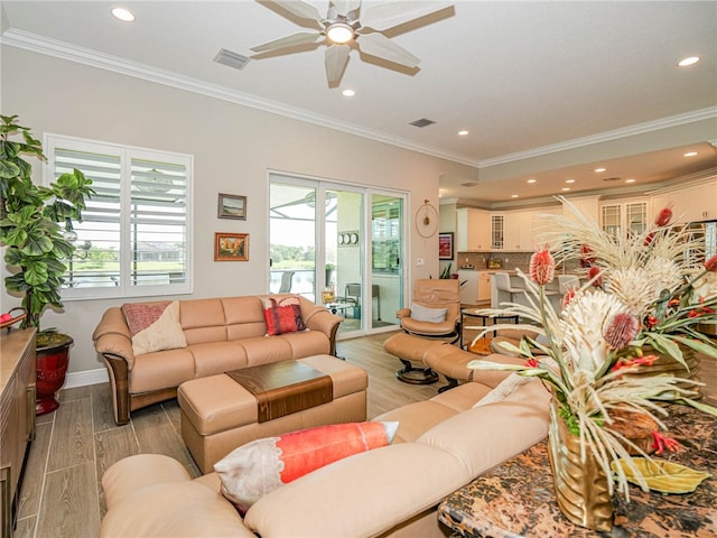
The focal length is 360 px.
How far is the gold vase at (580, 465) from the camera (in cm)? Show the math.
Opposite edges: (556, 401), (588, 529)
Real span ≈ 24.7 cm
Apparent span = √((588 - 556)² + (529 - 401)²) = 132 px
Depth = focal length · real span / apparent span = 360 · 24.7 / 132 = 67.4 cm
